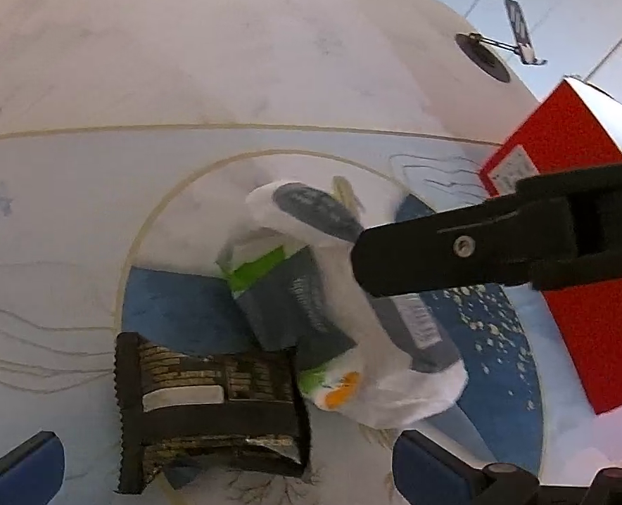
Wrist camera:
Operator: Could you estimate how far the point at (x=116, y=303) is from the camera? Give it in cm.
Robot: 19.5 centimetres.
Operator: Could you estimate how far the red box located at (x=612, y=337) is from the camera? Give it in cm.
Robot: 30.1 centimetres.
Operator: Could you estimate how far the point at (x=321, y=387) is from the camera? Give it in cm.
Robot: 18.5 centimetres.
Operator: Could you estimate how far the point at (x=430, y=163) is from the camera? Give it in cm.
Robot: 36.4 centimetres.
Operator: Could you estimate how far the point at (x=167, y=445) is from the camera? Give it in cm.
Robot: 15.2 centimetres.
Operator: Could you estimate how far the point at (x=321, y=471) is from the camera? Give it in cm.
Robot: 19.6 centimetres.
